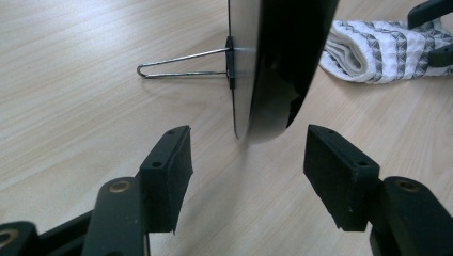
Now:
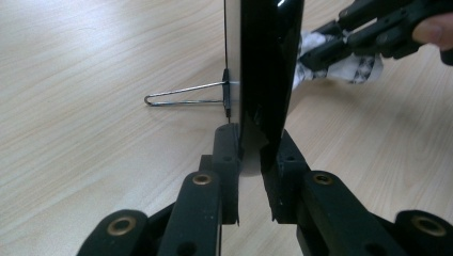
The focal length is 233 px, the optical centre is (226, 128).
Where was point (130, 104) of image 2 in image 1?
[122, 73]
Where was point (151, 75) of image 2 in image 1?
[146, 44]
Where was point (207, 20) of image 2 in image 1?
out of view
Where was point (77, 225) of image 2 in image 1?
[51, 203]
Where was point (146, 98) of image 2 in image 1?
[139, 68]
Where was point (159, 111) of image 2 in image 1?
[153, 82]
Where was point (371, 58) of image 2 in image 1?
moved
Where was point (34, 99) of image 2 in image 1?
[13, 64]
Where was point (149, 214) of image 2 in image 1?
hidden
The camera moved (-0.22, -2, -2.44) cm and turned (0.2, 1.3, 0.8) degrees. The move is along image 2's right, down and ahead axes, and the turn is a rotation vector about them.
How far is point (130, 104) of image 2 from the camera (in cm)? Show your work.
In image 1: (122, 73)
Lens distortion: small
With the camera's turn undone = (122, 73) rotated by (-0.2, -1.3, -0.8) degrees = (115, 75)
Shift in y = 75 − 104 = -29 px
Pixels from centre = 75 − 128 = -53 px
Depth = (focal length × move down − pixels from centre × move ahead) ÷ shift = (233 × (-2) − (-53) × (-2.44)) ÷ (-29) = (-466 − 129.32) ÷ (-29) = -595.32 ÷ (-29) = 20.5 cm
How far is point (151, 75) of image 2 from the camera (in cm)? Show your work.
In image 1: (146, 44)
Lens distortion: small
With the camera's turn undone = (146, 44) rotated by (-0.2, -1.3, -0.8) degrees = (139, 45)
Shift in y = 45 − 75 = -30 px
Pixels from centre = 45 − 128 = -83 px
Depth = (focal length × move down − pixels from centre × move ahead) ÷ shift = (233 × (-2) − (-83) × (-2.44)) ÷ (-30) = (-466 − 202.52) ÷ (-30) = -668.52 ÷ (-30) = 22.3 cm
